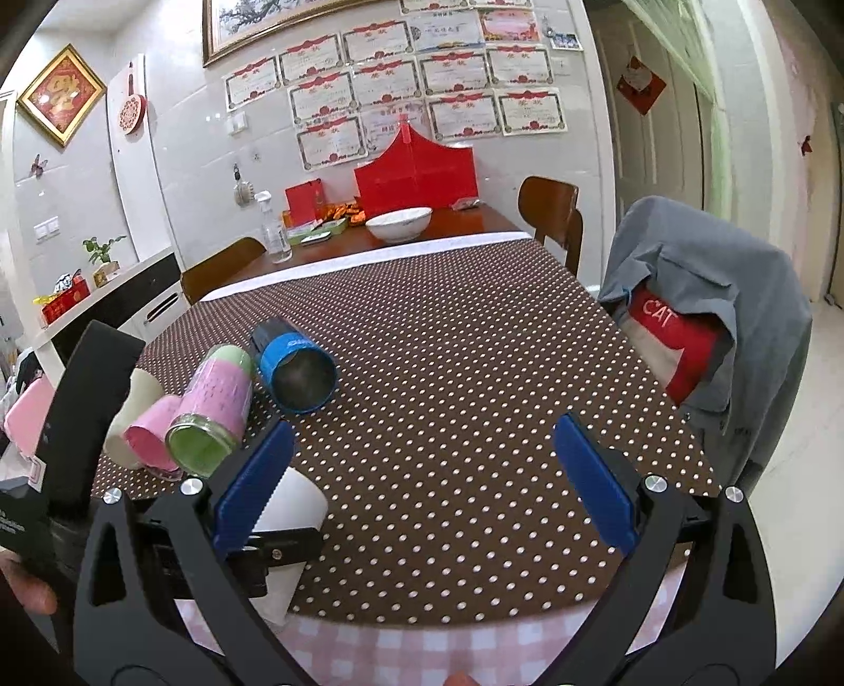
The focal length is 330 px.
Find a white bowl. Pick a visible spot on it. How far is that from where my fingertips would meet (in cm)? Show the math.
Where the fingertips would meet: at (425, 417), depth ≈ 12.9 cm
White bowl: at (399, 224), depth ≈ 73.2 cm
Forward = object depth − fingertip depth = 73.2 − 12.9 = 60.3 cm
Right of the fingertips ≈ -5.7 cm
Down from the fingertips ≈ -27.4 cm
Total distance = √(forward² + right² + down²) = √(60.3² + (-5.7)² + (-27.4)²) = 66.5 cm
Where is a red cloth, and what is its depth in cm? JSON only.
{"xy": [680, 338], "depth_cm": 41.2}
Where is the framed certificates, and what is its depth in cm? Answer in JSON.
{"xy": [390, 90], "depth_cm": 103.8}
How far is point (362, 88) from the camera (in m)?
1.031
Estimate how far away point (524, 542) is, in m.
0.152
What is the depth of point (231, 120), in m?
1.054
